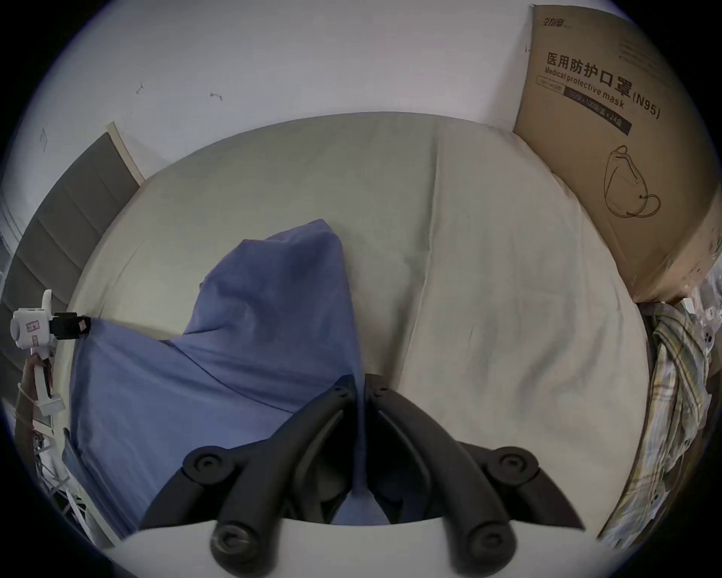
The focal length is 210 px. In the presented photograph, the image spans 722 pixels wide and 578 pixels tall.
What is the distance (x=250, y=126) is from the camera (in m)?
0.491

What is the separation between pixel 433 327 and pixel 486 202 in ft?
0.615

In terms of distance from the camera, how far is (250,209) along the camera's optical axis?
0.806ft

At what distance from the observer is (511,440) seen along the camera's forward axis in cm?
10.4

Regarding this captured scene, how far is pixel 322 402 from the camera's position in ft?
0.271

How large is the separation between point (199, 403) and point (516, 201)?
430 millimetres

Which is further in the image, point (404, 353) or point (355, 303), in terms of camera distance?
point (355, 303)

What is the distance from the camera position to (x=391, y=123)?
387 mm

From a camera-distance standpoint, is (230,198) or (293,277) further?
(230,198)

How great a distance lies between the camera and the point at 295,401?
0.131 metres

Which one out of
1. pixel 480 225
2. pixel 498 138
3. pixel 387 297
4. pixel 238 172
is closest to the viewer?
pixel 387 297

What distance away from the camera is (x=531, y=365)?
13.0 centimetres

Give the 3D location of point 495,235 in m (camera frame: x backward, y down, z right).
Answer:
(-0.197, -0.058, 0.145)

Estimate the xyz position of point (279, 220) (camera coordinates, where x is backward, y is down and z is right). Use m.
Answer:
(-0.226, -0.079, -0.093)

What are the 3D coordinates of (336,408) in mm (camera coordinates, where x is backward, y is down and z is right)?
(-79, 49, -10)

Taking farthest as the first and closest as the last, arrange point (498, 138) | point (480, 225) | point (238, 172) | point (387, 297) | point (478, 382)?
point (498, 138)
point (238, 172)
point (480, 225)
point (387, 297)
point (478, 382)

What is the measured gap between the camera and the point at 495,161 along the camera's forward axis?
291mm

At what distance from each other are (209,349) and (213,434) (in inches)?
2.82

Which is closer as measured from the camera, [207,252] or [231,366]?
[231,366]

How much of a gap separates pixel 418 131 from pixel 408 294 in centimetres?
38.9

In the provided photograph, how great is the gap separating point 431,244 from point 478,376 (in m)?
0.124

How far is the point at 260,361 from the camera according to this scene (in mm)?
144
